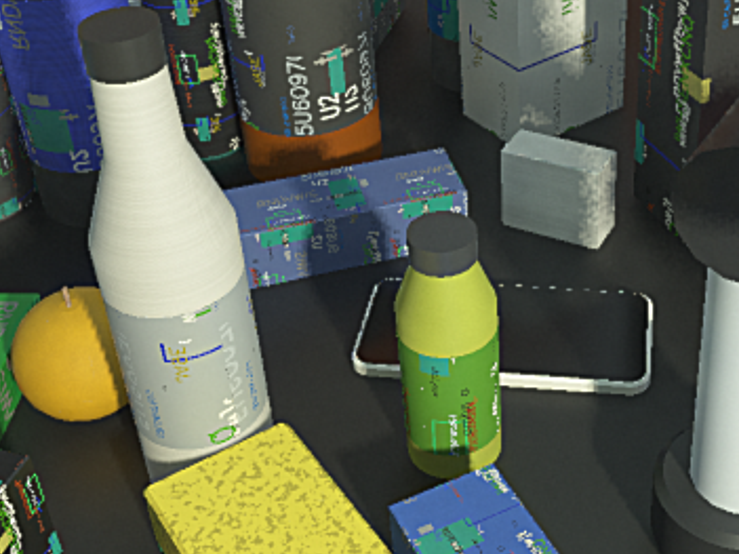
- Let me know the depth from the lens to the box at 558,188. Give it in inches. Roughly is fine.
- ~27 inches
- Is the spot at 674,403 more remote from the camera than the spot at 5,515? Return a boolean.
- true
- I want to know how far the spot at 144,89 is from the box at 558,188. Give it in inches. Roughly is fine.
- ~12 inches
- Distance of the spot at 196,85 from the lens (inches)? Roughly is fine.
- ~31 inches
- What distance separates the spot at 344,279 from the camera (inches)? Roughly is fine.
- ~28 inches
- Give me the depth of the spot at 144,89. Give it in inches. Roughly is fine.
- ~18 inches
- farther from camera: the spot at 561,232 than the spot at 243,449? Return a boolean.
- true
